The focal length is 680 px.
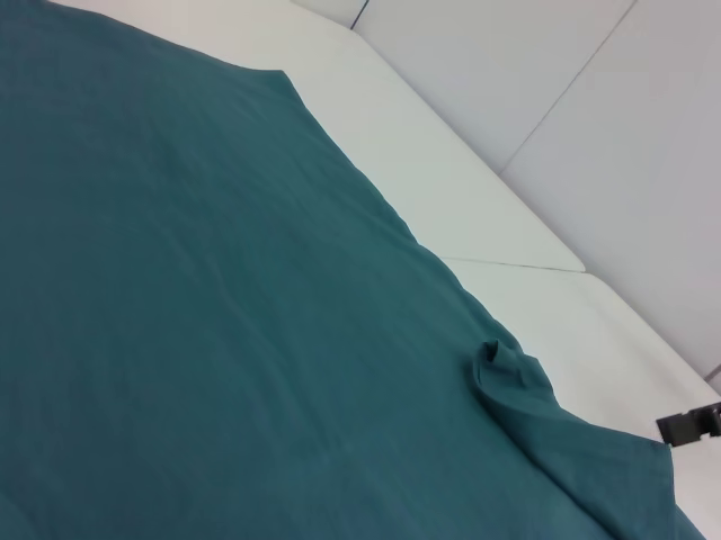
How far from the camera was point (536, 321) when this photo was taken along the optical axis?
637 millimetres

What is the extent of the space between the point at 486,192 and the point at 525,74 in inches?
7.58

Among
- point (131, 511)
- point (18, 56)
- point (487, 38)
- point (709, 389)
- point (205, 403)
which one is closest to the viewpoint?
point (131, 511)

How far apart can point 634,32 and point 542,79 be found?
125 mm

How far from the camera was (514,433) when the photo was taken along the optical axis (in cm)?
45.2

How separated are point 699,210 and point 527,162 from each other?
0.748 feet

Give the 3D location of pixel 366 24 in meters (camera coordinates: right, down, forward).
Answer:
(0.022, -0.403, 1.108)

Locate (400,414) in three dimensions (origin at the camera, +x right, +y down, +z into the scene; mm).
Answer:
(28, 82, 400)

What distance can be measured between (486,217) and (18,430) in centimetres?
61.2

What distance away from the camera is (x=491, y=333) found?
54.5 cm

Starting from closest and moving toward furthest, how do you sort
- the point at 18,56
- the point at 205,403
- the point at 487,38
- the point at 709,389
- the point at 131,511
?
the point at 131,511
the point at 205,403
the point at 18,56
the point at 709,389
the point at 487,38

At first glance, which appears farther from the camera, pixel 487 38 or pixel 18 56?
pixel 487 38

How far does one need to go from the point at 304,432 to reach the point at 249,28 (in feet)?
1.96

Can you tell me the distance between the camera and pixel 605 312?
0.77 metres

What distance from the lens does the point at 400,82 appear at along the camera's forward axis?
1.03m

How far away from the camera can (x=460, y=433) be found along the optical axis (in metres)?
0.42

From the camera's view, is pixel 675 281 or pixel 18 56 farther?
pixel 675 281

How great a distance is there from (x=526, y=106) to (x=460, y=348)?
0.54 meters

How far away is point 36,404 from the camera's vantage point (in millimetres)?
270

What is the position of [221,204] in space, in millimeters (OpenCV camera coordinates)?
(-90, -48, 467)

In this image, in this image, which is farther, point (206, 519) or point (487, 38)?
point (487, 38)

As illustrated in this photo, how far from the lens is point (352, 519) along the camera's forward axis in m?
0.32

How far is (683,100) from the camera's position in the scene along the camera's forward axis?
801 millimetres
